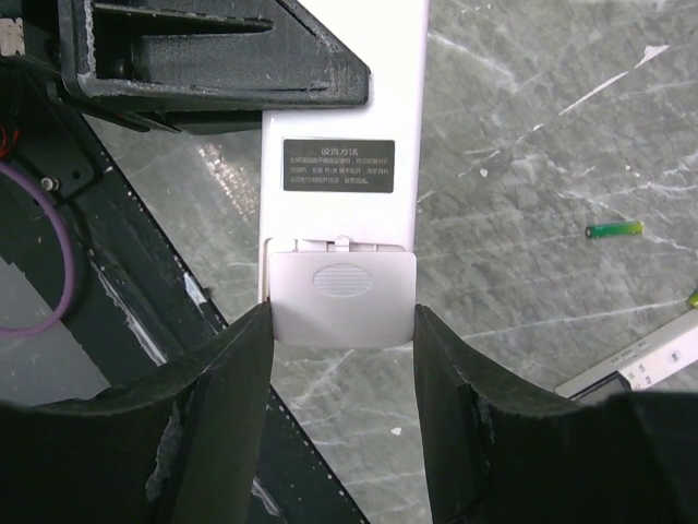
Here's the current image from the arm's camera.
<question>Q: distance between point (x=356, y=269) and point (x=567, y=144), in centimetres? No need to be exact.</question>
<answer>Straight line: 29 centimetres.</answer>
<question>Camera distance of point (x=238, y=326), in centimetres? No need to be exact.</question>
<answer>12 centimetres.</answer>
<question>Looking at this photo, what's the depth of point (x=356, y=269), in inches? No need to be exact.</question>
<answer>6 inches, roughly.</answer>
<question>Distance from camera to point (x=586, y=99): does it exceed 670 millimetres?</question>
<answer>No</answer>
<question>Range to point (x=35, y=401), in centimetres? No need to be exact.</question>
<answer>38 centimetres, roughly.</answer>
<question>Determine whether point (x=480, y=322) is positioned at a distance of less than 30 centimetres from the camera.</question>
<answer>No</answer>
